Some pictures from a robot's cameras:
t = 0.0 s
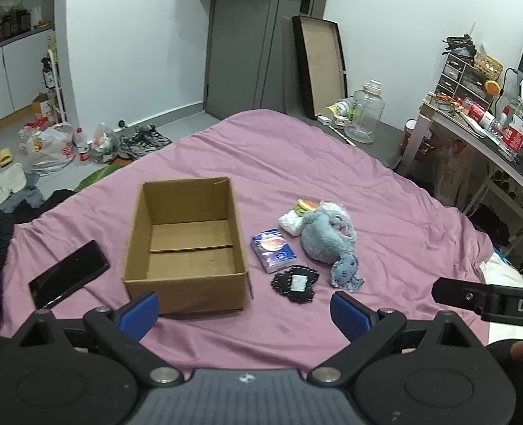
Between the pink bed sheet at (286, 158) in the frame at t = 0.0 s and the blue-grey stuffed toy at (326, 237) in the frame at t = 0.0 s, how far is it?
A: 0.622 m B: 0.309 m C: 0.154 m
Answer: B
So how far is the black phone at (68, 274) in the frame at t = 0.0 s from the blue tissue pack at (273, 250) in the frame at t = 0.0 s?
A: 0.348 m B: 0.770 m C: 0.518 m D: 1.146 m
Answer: A
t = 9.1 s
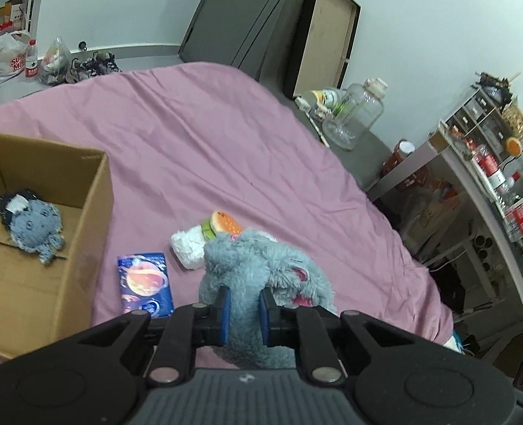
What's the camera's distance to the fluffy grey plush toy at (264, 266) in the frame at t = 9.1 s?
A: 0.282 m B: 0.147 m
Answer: B
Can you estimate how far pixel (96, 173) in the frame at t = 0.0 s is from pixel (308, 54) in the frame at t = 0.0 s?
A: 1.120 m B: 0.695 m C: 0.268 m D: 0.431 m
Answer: A
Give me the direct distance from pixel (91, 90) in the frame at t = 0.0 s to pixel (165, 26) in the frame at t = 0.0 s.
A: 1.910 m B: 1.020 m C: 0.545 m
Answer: C
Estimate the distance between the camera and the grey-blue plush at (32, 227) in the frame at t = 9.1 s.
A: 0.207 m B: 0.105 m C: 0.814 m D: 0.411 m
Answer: A
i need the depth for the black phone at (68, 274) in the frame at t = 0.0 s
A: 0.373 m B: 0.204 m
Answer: A
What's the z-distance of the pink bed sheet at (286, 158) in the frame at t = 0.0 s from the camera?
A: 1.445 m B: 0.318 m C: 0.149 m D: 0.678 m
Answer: D
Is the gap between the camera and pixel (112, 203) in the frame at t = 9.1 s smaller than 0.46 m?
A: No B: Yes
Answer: B
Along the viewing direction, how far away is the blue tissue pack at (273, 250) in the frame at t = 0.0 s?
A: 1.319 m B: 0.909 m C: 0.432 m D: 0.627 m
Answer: C
